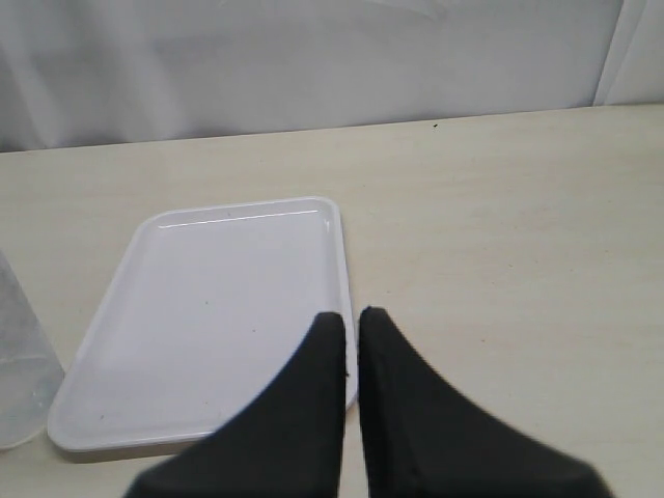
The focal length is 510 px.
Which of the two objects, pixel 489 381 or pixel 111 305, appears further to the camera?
pixel 111 305

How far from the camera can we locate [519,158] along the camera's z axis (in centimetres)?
56.3

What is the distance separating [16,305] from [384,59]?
0.473 meters

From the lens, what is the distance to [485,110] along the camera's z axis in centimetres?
65.9

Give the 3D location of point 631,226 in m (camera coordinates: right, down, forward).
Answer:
(0.258, -0.002, 0.444)

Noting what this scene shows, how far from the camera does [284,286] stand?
42.3 centimetres

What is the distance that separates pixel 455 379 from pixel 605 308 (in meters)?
0.128

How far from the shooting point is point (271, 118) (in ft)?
2.228

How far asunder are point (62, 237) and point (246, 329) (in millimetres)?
257

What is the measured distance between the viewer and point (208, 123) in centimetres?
68.8

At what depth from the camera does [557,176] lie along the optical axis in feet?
1.714

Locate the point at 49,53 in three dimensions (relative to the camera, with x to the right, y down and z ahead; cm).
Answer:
(-34.8, -21.8, 63.9)

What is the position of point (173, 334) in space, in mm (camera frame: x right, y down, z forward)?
(-119, 80, 390)

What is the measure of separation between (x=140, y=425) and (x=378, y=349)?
11.25 inches

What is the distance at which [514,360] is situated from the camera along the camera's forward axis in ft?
1.116

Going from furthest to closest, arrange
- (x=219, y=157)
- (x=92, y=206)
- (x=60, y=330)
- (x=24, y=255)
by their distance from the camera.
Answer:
(x=219, y=157) > (x=92, y=206) > (x=24, y=255) > (x=60, y=330)

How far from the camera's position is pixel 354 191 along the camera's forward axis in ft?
1.772

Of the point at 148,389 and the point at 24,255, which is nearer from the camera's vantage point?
the point at 148,389

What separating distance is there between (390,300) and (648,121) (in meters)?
0.423

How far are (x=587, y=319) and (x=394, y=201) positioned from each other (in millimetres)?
212

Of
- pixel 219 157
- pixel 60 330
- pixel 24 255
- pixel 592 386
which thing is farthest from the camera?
pixel 219 157

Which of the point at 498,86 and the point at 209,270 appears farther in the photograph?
the point at 498,86

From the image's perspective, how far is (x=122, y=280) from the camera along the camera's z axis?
1.445 ft
